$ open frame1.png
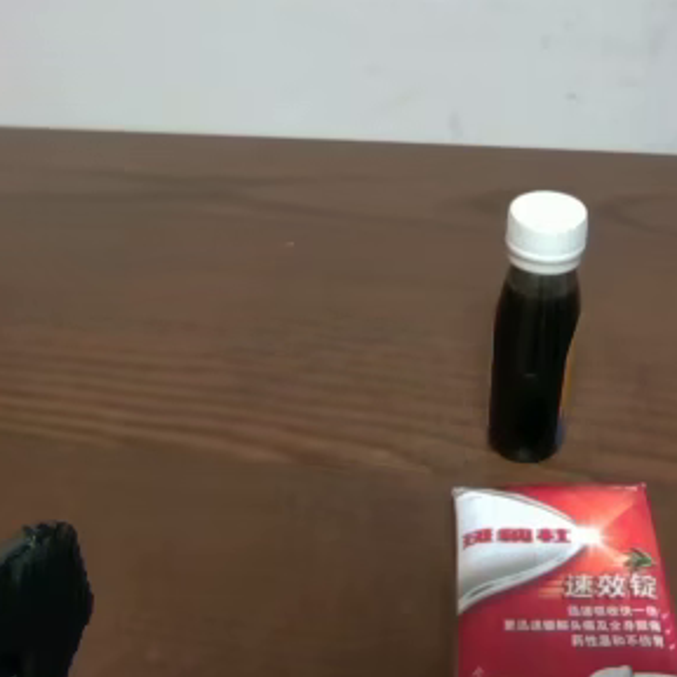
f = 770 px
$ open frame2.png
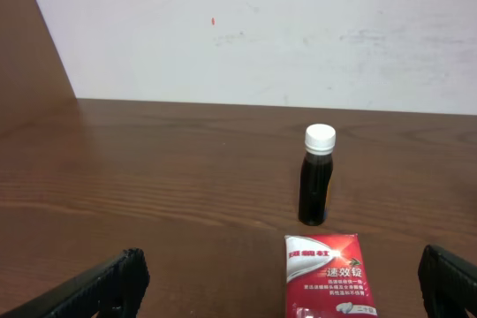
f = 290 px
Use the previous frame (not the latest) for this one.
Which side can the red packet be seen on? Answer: right
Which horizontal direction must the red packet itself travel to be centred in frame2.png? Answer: left
